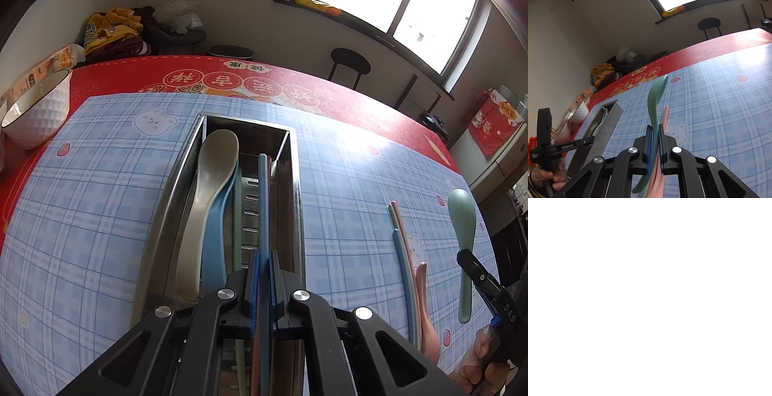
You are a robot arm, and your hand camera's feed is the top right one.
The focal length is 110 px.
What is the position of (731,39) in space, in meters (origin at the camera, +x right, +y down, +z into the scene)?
(0.323, -0.247, 0.306)

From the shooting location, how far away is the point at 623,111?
33.7 cm

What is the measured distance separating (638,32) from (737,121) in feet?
4.134

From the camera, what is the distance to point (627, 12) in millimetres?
937

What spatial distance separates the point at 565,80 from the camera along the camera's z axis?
79.7cm

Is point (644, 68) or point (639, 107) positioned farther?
point (644, 68)

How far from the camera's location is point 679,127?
0.594ft

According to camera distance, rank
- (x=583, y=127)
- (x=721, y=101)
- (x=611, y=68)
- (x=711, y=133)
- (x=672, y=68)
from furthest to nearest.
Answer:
(x=611, y=68)
(x=583, y=127)
(x=672, y=68)
(x=721, y=101)
(x=711, y=133)

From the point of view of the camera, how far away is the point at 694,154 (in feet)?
0.429

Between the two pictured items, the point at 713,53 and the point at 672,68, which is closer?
the point at 713,53

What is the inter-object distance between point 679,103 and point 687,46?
1.065 m

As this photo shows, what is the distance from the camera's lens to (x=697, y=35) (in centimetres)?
94.4

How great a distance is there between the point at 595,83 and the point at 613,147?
817mm

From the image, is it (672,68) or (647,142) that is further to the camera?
(672,68)

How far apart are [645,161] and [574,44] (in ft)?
4.485

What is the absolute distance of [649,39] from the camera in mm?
1109

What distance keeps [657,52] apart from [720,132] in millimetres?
1202

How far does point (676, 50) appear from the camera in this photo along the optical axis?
1.119 meters

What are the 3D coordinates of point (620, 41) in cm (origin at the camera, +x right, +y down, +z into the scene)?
(-35.6, -70.2, 118.2)

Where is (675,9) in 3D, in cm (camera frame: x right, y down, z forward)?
(23.7, -89.0, 81.0)

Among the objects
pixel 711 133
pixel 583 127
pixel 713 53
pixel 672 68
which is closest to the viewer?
pixel 711 133

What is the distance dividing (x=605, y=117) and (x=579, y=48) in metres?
1.122

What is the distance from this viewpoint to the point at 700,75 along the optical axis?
0.826 feet
